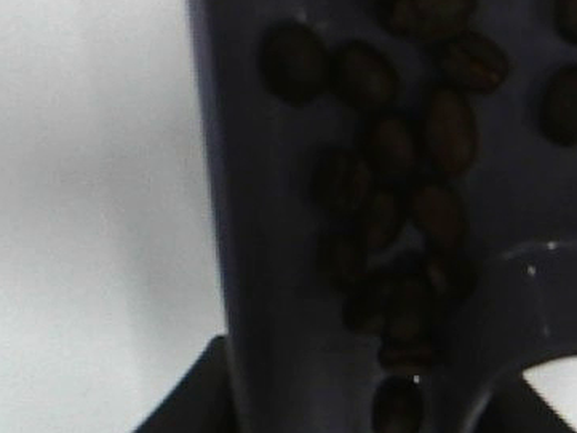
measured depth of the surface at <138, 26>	11.0 centimetres
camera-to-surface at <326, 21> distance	10.9 centimetres
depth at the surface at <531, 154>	11.5 centimetres
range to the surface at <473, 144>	11.1 centimetres
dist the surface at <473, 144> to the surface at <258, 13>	3.6 centimetres
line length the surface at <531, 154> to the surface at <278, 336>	4.9 centimetres
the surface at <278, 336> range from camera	12.8 centimetres
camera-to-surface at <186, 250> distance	12.8 centimetres
